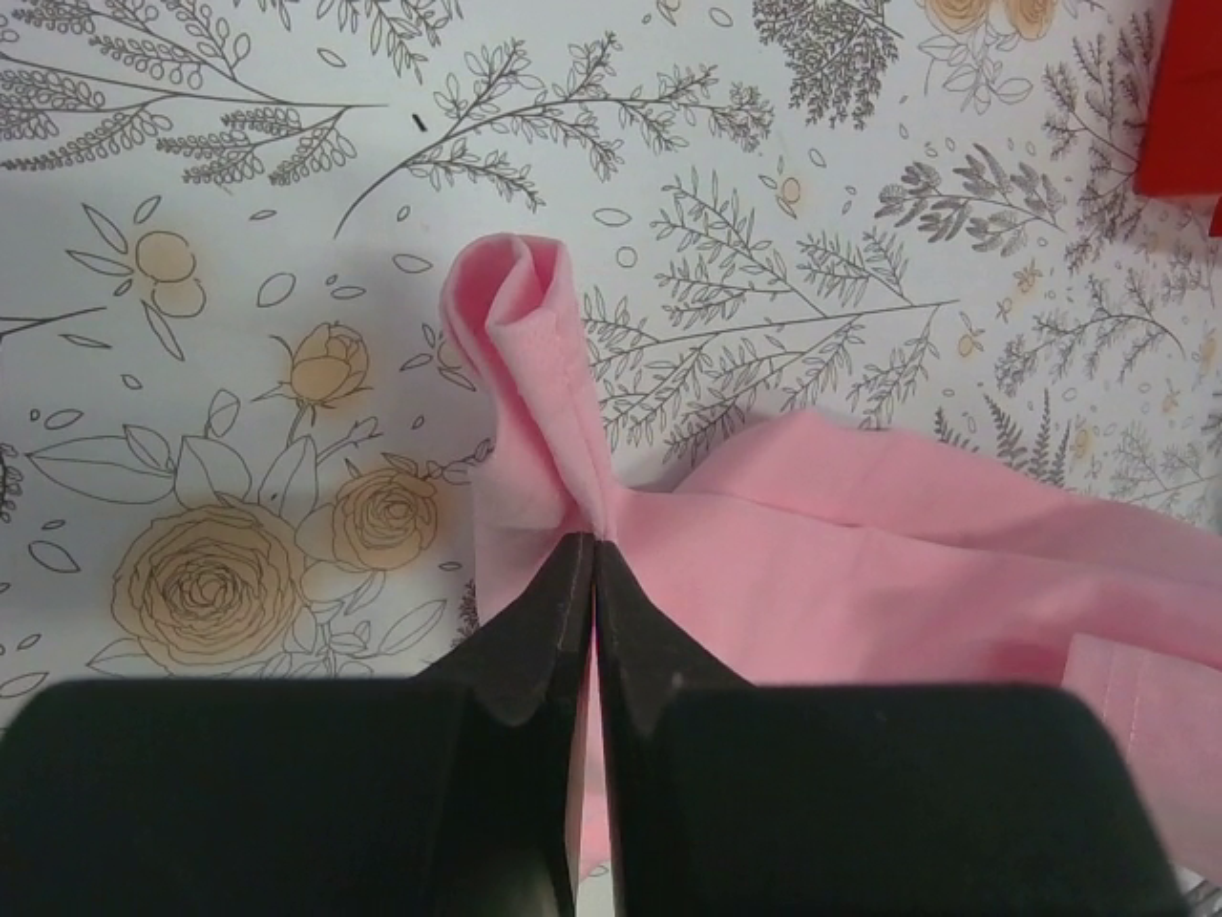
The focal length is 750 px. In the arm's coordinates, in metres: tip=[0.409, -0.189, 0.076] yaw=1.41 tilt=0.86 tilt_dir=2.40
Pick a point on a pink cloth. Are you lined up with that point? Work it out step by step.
Pink cloth: pixel (825, 553)
Where the gripper would land if it went straight down: (477, 499)
Offset right in the picture ≈ 0.112 m
Offset up in the picture ≈ -0.028 m
Picture right, in the arm's axes = (cos(yaw), sin(yaw)) = (cos(1.41), sin(1.41)) = (0.160, 0.987)
Picture up, in the arm's axes = (-sin(yaw), cos(yaw)) = (-0.987, 0.160)
Move = offset right × picture right + offset up × picture up = 0.112 × (0.160, 0.987) + (-0.028) × (-0.987, 0.160) = (0.046, 0.106) m
New position = tip + move = (0.409, -0.189) + (0.046, 0.106) = (0.455, -0.083) m
Length of the move = √(0.046² + 0.106²) = 0.116 m
Lined up (within 0.02 m)? 0.116 ≥ 0.02, so no
